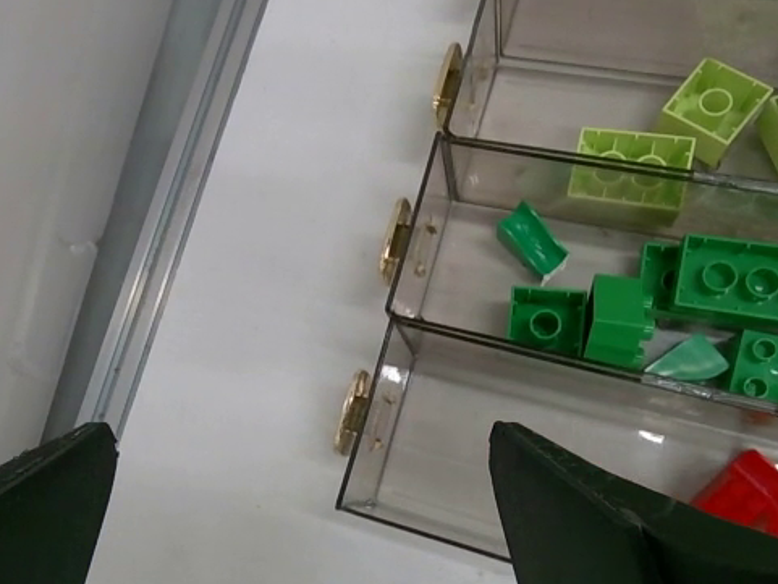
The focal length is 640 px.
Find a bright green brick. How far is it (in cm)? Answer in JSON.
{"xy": [735, 283], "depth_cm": 25.6}
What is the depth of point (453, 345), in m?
0.264
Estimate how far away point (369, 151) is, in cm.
33.7
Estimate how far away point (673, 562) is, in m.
0.071
